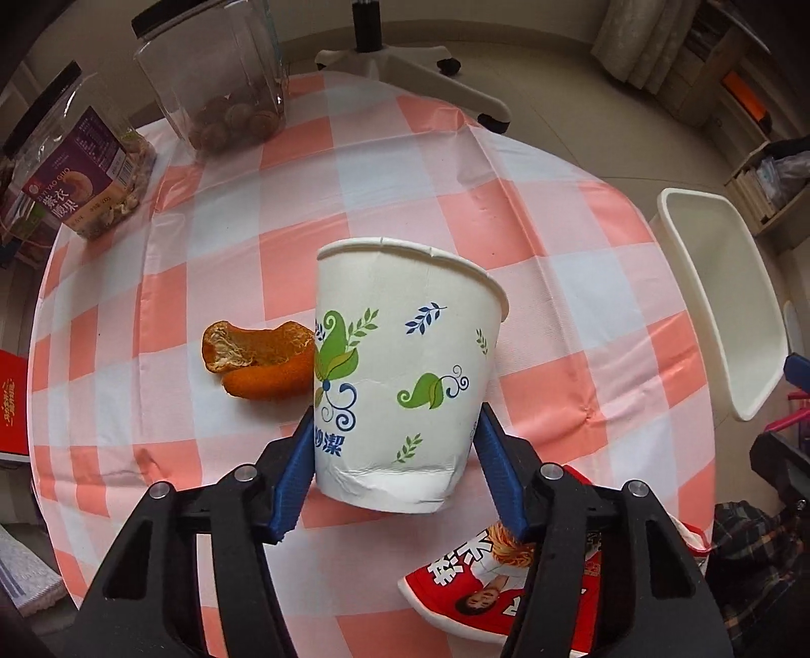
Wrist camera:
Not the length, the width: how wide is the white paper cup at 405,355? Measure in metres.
0.058 metres
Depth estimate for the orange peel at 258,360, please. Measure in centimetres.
14.7 centimetres
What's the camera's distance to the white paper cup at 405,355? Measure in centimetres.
8.8 centimetres
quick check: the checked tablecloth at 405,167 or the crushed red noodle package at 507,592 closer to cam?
the crushed red noodle package
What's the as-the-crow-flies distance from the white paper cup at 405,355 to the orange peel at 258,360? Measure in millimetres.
94 millimetres
